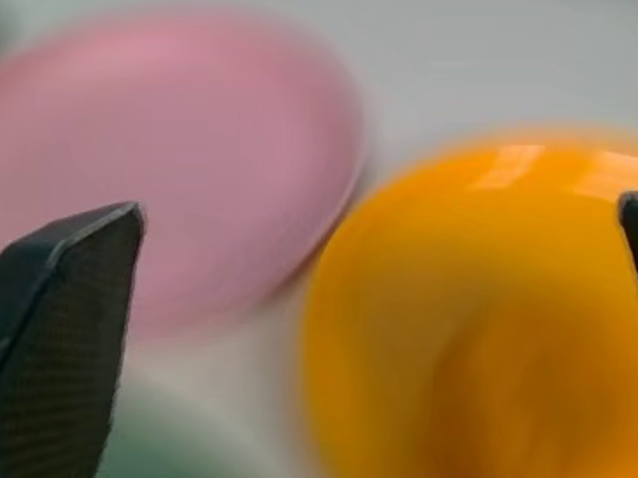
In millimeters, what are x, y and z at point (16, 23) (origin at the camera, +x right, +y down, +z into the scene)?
(-172, -123, 383)

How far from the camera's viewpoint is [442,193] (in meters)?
0.287

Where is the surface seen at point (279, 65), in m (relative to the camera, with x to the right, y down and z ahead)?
(-0.019, -0.086, 0.338)

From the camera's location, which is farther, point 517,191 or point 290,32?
point 290,32

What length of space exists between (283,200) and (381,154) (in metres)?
0.052

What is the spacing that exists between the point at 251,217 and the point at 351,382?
0.086 meters

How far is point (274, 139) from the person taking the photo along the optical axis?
0.315 m

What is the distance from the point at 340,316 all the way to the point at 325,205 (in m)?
0.053

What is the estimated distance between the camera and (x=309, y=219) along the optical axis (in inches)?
10.95

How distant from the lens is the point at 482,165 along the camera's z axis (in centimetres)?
29.2

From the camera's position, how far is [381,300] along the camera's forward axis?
25.4 cm

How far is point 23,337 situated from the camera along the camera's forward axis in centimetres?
6.4

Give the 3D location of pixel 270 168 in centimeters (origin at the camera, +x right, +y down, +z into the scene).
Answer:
(-2.1, -3.1, 30.2)

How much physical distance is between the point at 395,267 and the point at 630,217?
16.6 centimetres

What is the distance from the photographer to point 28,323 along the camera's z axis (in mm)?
65

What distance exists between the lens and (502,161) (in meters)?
0.293

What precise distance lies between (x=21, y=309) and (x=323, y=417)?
166mm

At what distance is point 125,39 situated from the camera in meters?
0.359

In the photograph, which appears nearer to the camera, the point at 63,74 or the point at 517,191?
the point at 517,191
